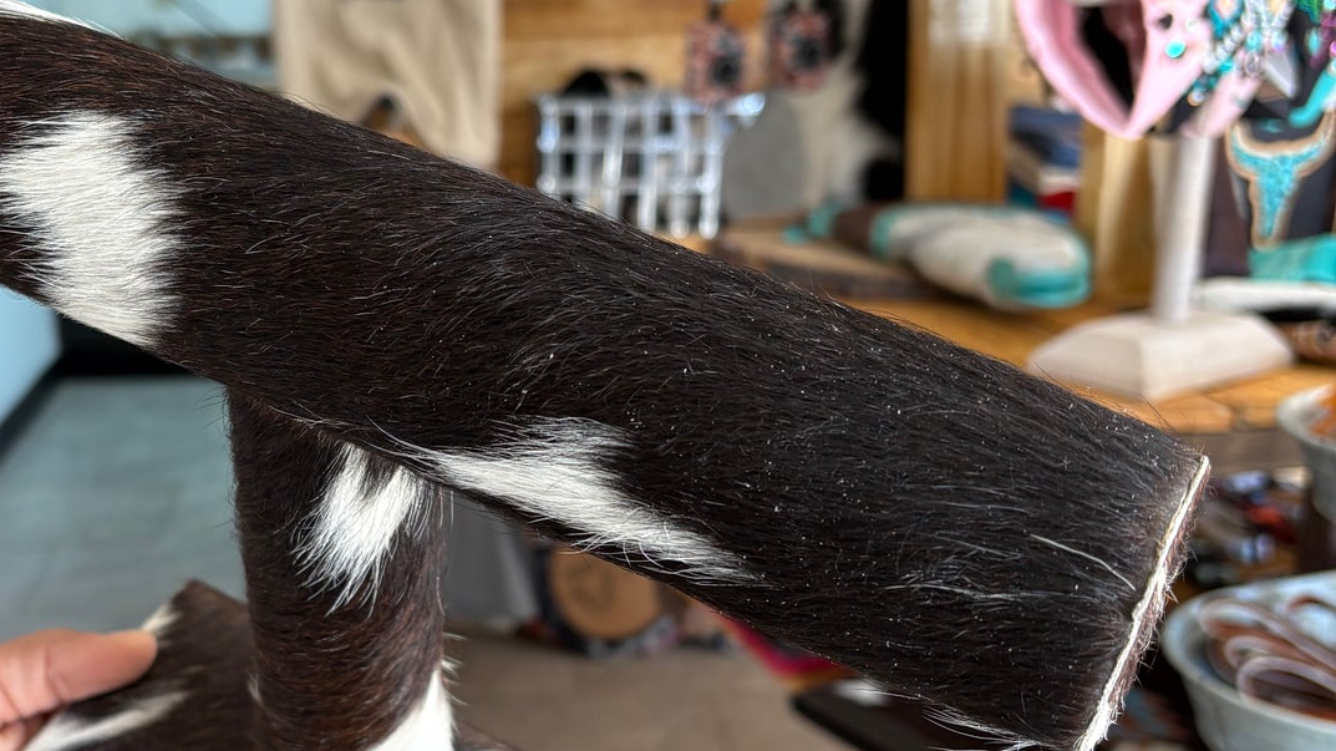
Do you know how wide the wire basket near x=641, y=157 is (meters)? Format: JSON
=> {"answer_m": 0.220}
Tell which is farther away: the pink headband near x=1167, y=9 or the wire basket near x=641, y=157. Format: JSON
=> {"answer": "wire basket"}
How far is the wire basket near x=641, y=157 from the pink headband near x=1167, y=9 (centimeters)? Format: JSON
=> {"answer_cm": 156.9}
